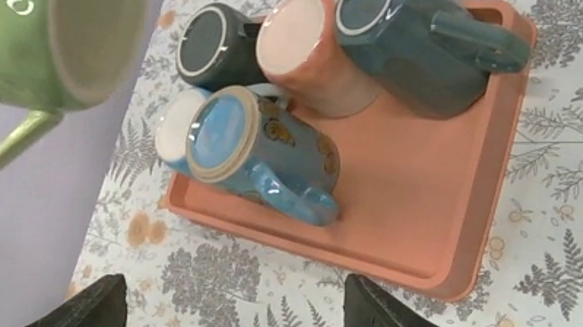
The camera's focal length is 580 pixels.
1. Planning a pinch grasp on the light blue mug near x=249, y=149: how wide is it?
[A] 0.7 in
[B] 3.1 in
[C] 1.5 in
B
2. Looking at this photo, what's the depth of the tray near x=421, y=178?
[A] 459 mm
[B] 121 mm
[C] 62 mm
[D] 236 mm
A
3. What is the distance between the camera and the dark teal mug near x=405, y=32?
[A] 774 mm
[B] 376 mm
B
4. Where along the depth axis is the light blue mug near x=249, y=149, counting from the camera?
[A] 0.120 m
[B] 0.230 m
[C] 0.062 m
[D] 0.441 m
D
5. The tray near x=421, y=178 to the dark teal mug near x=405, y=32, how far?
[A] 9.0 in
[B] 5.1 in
B
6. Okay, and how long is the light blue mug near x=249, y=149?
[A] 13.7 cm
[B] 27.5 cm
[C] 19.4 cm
A
